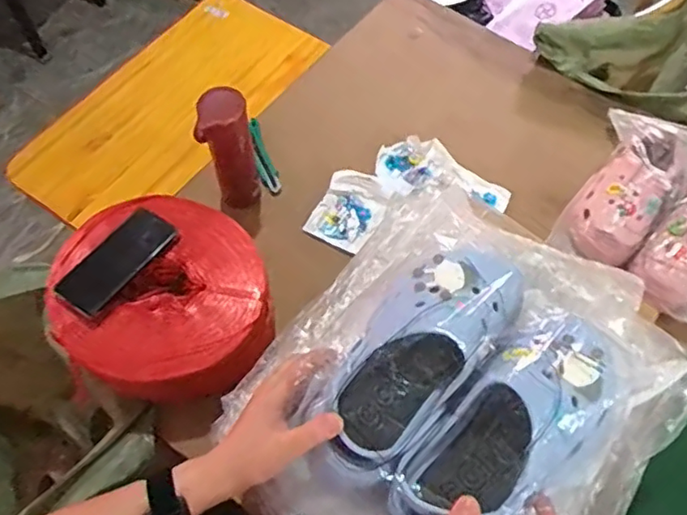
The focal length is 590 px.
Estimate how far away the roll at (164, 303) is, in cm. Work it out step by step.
Edges: (44, 297), (270, 297)
True size ≈ 31.9 cm
Apparent size = 270 − 44 = 226 px
Depth = focal length × true size / apparent size = 590 × 31.9 / 226 = 83.3 cm
